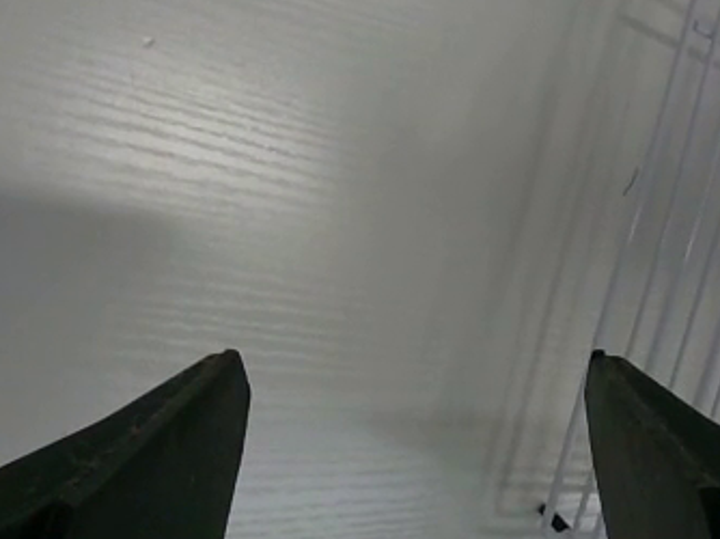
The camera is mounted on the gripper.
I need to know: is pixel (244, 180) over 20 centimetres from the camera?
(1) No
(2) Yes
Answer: (2)
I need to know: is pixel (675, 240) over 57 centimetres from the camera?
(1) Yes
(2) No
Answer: (2)
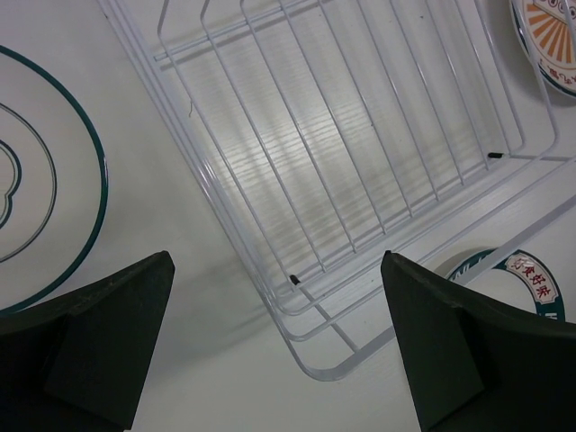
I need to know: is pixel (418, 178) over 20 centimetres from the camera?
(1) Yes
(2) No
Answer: (1)
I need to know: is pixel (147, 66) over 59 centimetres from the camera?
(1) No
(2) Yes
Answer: (1)
